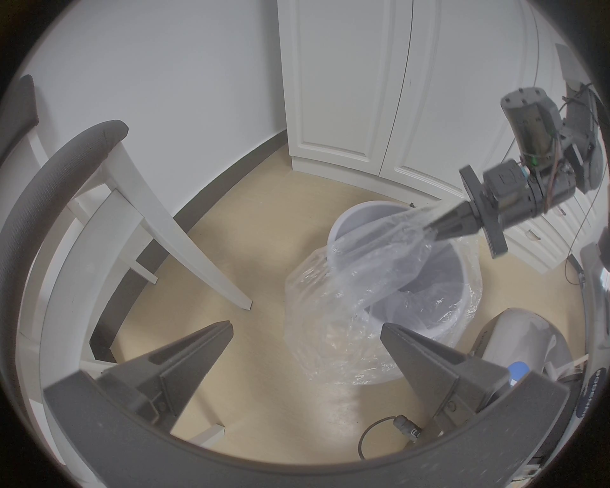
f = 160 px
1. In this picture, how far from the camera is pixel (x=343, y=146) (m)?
0.560 meters
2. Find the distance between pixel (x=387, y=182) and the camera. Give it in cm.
59.8 centimeters
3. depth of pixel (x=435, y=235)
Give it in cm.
17.9 centimeters
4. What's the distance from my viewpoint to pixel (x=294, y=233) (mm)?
547 millimeters
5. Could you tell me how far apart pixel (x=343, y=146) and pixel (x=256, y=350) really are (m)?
0.714 meters
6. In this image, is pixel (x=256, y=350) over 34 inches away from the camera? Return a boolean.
false
